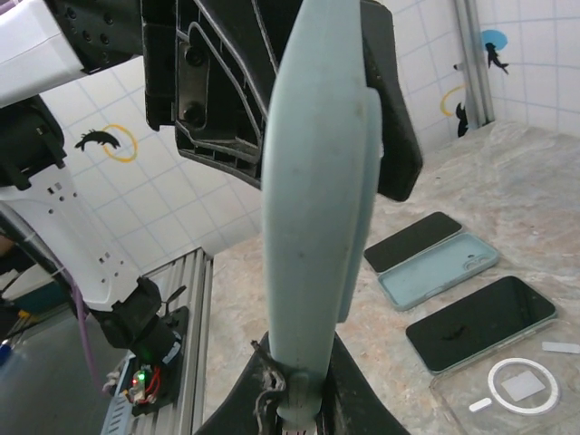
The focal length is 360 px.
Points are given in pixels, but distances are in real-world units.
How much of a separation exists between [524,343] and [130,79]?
0.740 m

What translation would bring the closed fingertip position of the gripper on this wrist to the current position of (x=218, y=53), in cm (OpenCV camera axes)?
(-2.4, -8.4, 1.0)

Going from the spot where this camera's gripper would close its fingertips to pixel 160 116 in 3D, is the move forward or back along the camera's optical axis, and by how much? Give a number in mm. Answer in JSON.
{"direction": "forward", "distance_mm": 57}

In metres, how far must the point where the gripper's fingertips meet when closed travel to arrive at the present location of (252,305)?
0.512

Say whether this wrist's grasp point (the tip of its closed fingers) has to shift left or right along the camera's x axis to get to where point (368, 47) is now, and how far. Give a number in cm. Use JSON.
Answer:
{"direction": "right", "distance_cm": 2.2}

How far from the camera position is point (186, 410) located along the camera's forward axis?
465 millimetres

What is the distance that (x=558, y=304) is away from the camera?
1.221 feet

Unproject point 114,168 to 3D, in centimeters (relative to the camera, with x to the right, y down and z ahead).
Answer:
(-37.4, -10.4, 73.7)

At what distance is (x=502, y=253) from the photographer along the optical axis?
1.513 feet

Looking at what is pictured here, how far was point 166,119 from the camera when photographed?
6.04 inches

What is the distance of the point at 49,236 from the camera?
1.360 ft

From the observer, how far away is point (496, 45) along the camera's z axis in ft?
2.301

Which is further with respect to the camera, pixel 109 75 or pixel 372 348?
pixel 109 75

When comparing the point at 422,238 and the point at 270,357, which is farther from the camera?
the point at 422,238

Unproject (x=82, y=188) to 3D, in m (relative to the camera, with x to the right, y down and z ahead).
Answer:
(-0.444, -0.063, 0.743)

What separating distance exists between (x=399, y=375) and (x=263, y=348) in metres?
0.356

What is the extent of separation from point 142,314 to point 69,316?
0.486m

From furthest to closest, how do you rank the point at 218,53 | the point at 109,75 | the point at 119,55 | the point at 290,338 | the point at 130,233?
the point at 130,233 → the point at 109,75 → the point at 119,55 → the point at 218,53 → the point at 290,338

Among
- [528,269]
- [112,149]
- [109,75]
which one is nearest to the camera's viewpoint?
[528,269]

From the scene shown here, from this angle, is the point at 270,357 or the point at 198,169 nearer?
the point at 270,357

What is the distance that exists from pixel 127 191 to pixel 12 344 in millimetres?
498

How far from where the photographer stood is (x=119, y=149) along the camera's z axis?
0.724m

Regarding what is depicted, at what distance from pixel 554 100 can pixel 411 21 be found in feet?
1.014

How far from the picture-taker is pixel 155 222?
0.805 m

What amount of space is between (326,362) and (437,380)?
0.351 meters

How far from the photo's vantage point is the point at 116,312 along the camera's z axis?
473mm

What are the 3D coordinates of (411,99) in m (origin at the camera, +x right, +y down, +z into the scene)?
(0.265, -0.266, 0.791)
